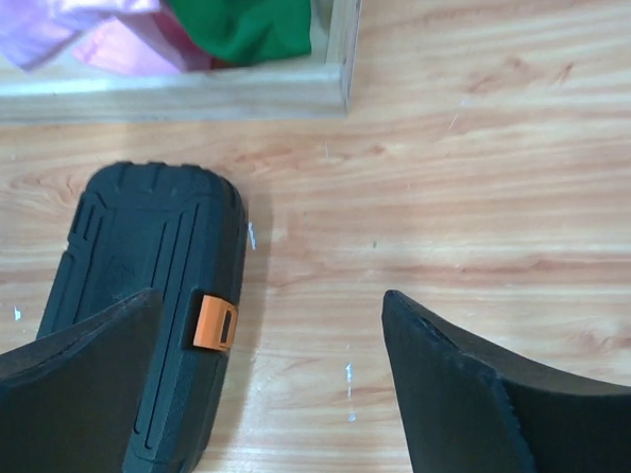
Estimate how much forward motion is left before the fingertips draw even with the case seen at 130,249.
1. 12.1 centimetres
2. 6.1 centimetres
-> 1. 12.1 centimetres
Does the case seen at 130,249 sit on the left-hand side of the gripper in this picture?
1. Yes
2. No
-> 1. Yes
